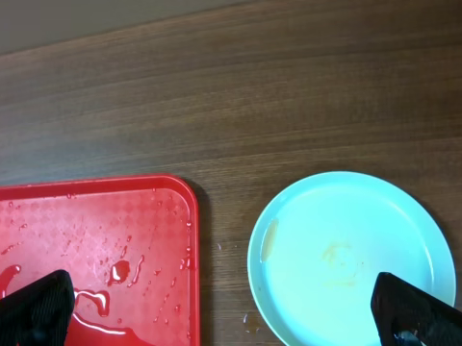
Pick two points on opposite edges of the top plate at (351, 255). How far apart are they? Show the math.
Real size ≈ 19.5 cm
Edge pixels: (247, 258), (451, 258)
Apparent size = 451 - 247 = 204 px
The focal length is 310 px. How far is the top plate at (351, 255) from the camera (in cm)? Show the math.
Depth = focal length × real size / apparent size = 310 × 19.5 / 204 = 29.6 cm
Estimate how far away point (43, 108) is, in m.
0.45
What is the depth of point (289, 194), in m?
0.33
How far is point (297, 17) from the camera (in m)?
0.42
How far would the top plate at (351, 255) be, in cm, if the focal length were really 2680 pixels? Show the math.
Depth = focal length × real size / apparent size = 2680 × 19.5 / 204 = 256.2 cm
